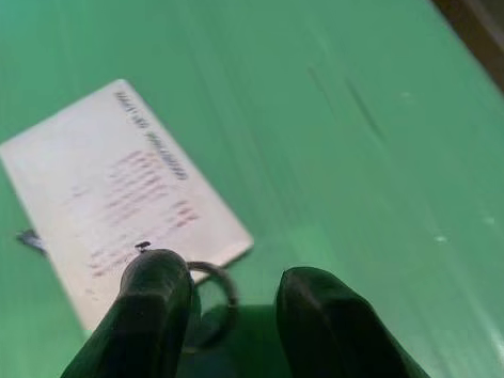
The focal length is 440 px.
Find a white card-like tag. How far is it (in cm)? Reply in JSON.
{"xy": [105, 183], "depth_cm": 13.8}
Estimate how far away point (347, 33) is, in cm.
16.2
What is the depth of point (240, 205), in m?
0.14
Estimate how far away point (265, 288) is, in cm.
12.7
